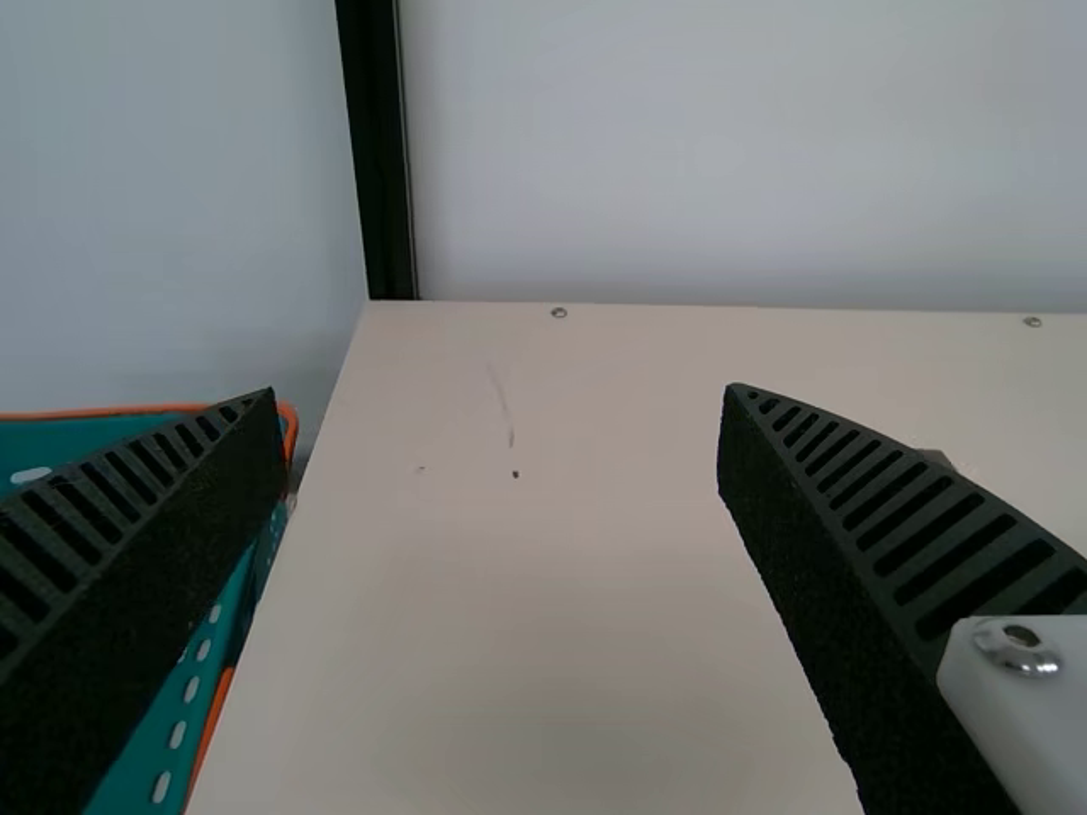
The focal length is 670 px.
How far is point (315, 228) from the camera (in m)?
0.591
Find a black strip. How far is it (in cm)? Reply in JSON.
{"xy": [367, 33], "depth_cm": 47.2}
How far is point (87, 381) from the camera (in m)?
0.668
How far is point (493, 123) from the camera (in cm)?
54.7
